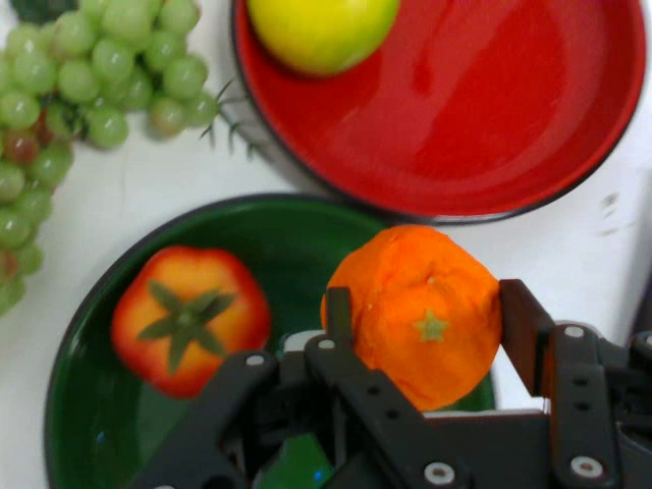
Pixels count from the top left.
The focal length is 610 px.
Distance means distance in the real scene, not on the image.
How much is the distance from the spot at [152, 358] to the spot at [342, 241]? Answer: Around 11.6 centimeters, point to point.
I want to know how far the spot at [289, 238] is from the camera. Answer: Roughly 33.7 centimeters from the viewpoint.
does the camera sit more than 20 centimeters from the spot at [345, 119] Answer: Yes
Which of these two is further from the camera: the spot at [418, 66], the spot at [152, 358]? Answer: The spot at [418, 66], by depth.
